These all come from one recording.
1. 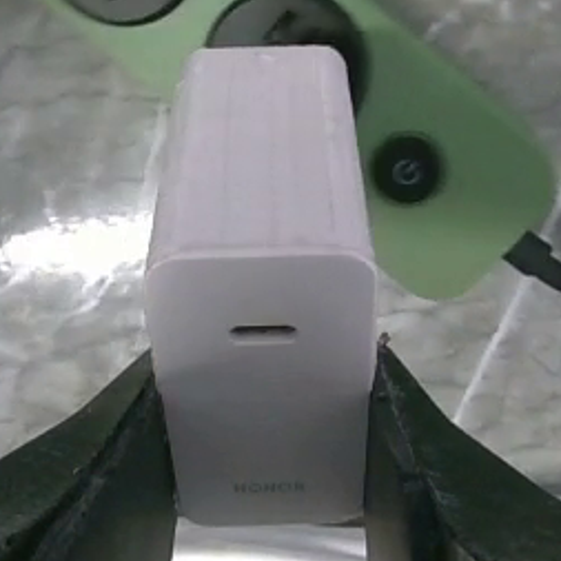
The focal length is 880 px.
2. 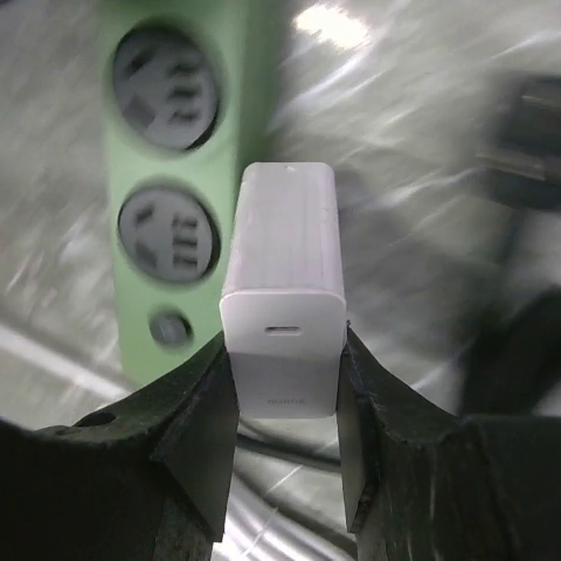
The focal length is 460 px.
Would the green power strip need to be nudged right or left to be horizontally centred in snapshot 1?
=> left
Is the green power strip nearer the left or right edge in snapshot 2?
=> left
